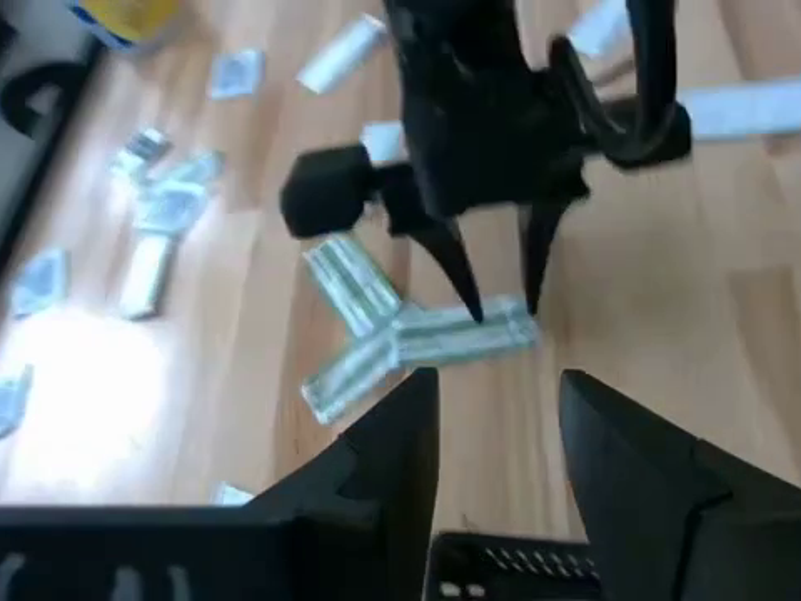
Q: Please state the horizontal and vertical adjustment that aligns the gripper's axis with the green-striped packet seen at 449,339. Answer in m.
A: The gripper should go 0.015m left and 0.074m down.
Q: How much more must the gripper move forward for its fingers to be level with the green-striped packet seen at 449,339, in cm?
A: Around 20.1cm forward.
